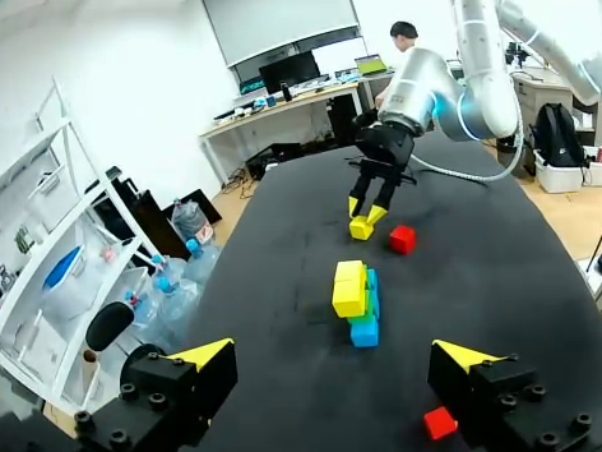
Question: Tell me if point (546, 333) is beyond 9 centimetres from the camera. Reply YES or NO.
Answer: YES

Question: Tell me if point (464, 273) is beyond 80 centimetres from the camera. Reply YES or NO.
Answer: NO

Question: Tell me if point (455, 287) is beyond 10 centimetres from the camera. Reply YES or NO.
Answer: YES

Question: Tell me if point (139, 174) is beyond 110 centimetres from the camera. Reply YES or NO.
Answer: YES

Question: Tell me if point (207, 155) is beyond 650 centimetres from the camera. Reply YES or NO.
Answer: NO

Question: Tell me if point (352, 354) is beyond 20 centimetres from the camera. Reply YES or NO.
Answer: YES

